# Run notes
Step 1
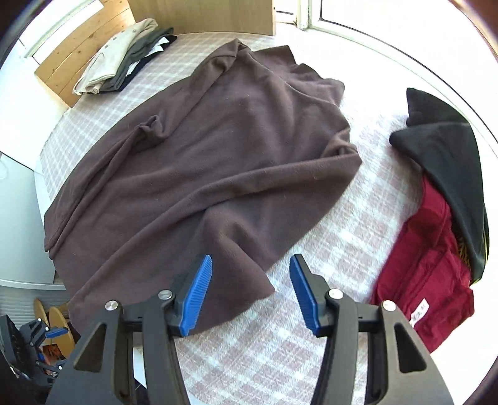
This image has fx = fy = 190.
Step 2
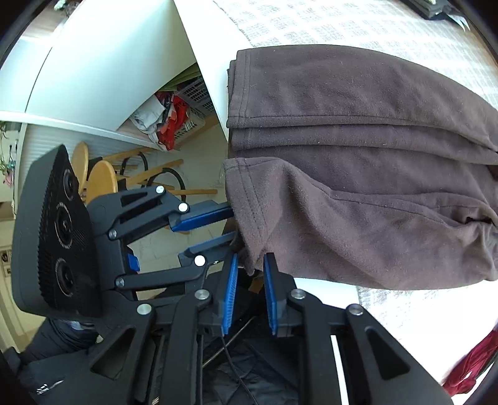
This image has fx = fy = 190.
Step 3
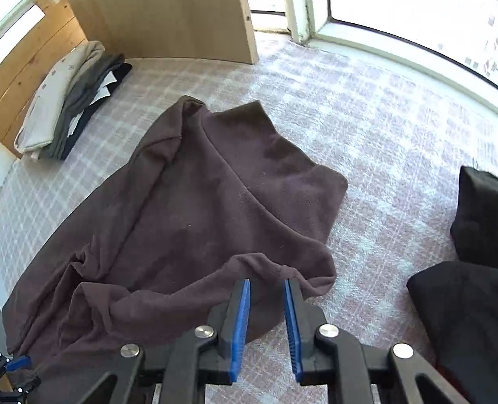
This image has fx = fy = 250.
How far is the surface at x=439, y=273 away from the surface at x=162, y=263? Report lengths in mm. approximately 246 mm
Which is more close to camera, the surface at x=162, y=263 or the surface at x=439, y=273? the surface at x=439, y=273
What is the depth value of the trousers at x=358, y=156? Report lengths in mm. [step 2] approximately 169 mm
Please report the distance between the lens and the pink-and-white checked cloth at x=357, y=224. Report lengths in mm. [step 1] approximately 186 mm
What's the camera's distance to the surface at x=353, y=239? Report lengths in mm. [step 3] approximately 194 mm
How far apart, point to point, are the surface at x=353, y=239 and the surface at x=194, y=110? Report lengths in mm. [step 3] approximately 217 mm
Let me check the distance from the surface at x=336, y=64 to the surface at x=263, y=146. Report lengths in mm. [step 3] approximately 165 mm
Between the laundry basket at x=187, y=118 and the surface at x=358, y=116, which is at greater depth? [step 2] the laundry basket at x=187, y=118
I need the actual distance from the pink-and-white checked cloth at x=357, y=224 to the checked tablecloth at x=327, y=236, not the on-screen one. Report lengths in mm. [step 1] approximately 38 mm
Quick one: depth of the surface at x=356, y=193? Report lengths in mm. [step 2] approximately 174 mm
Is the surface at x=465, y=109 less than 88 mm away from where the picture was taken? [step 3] no
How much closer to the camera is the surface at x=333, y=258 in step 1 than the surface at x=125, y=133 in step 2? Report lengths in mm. 759 mm
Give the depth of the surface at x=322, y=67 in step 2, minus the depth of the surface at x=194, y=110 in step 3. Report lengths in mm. -110 mm
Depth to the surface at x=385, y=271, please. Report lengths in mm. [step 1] approximately 162 mm
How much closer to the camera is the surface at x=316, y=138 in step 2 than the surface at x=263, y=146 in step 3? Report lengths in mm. 68 mm
